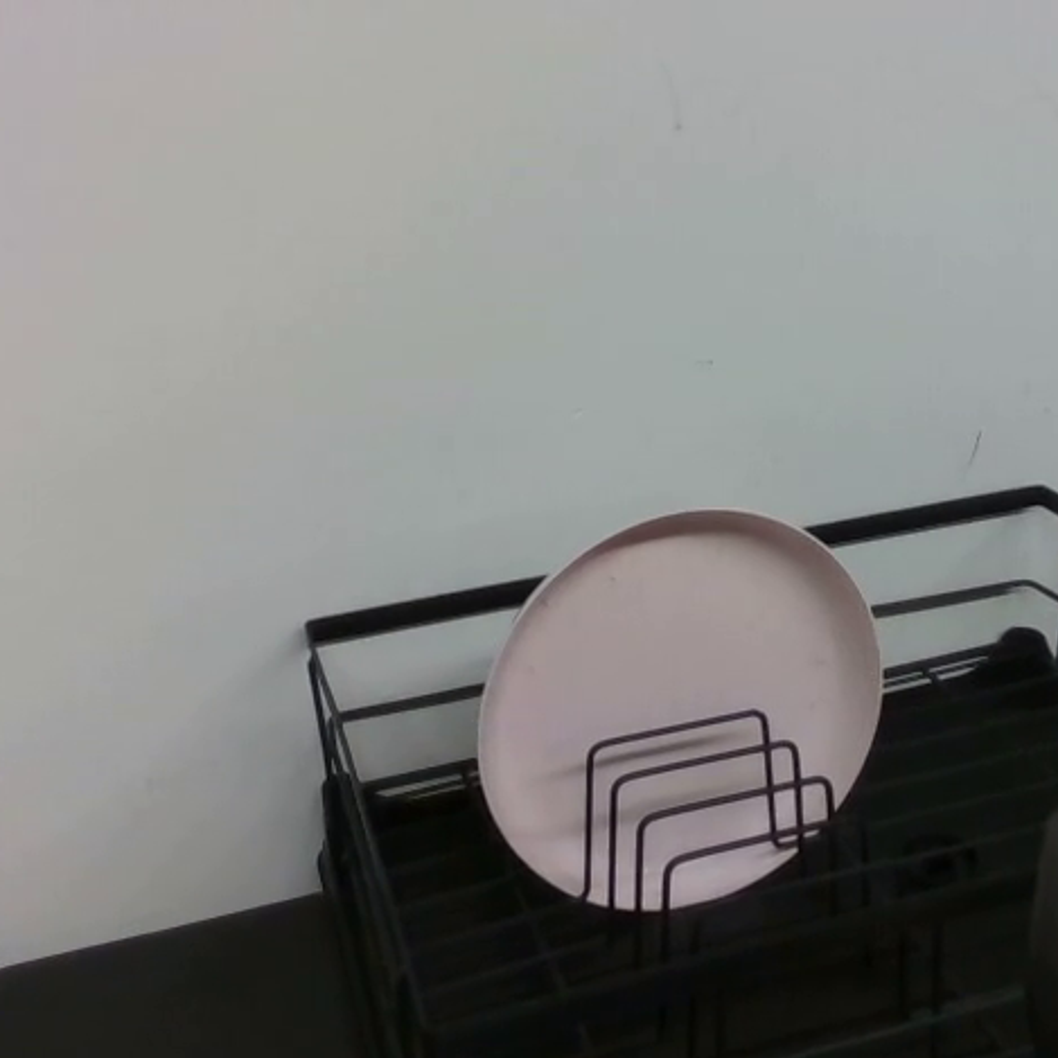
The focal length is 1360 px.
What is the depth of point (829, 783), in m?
0.655
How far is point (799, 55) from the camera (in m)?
0.651
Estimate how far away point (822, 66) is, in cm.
65.6
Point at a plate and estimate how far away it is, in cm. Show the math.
Pixel: (691, 619)
Edges: (490, 805), (869, 615)
Size in pixels = sqrt((869 - 490)^2 + (805 - 615)^2) = 424 px
Physical size: about 20.1 cm
Depth = focal length * physical size / size in pixels = 1360 * 20.1 / 424 = 64.5 cm
